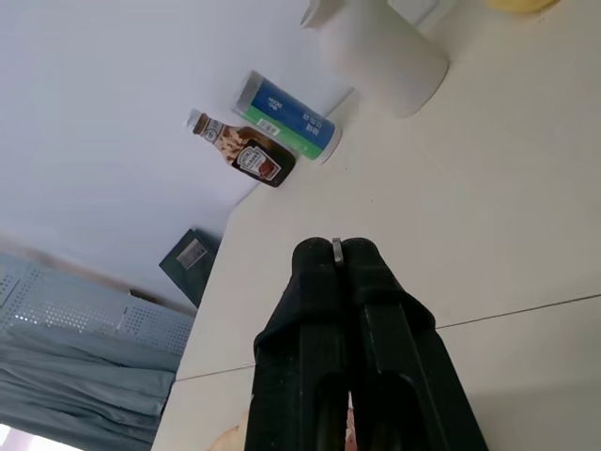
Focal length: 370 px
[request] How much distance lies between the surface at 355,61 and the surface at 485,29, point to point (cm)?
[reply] 12.3 centimeters
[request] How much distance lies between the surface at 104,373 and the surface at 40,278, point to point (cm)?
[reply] 43.8 centimeters
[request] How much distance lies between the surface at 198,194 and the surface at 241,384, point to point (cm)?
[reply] 52.3 centimeters
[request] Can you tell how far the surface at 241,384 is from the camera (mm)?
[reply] 445 millimeters
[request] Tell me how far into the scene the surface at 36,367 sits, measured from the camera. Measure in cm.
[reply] 119.1 centimeters
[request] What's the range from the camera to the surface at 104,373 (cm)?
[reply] 127.9 centimeters
